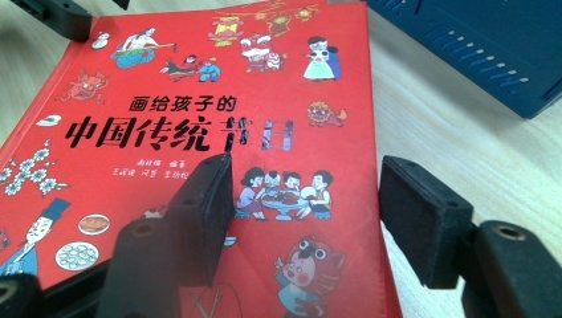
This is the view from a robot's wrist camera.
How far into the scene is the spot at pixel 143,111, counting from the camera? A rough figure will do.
13 centimetres.
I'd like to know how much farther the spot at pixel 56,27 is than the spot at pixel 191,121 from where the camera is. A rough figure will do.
4 centimetres.
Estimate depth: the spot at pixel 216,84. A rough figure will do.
14 centimetres.
